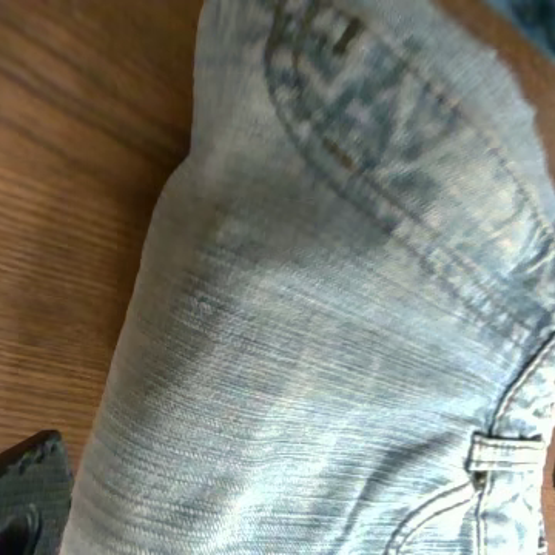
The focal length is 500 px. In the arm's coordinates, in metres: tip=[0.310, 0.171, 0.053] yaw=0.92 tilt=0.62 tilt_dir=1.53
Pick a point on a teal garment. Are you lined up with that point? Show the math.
Teal garment: at (378, 315)
Where the gripper would land, going straight down: (262, 415)
Offset right in the image: about 0.031 m
Offset up in the image: about 0.020 m
Image right, in the arm's axes = (cos(yaw), sin(yaw)) = (cos(0.92), sin(0.92)) = (0.606, 0.796)
Image up, in the arm's axes = (-sin(yaw), cos(yaw)) = (-0.796, 0.606)
Move = offset right * image right + offset up * image up = 0.031 * (0.606, 0.796) + 0.020 * (-0.796, 0.606) = (0.003, 0.037) m
Target = tip + move = (0.310, 0.171) + (0.003, 0.037) = (0.313, 0.208) m
Length of the move = sqrt(0.003^2 + 0.037^2) = 0.037 m
Lined up (within 0.02 m)? 0.037 >= 0.02, so no
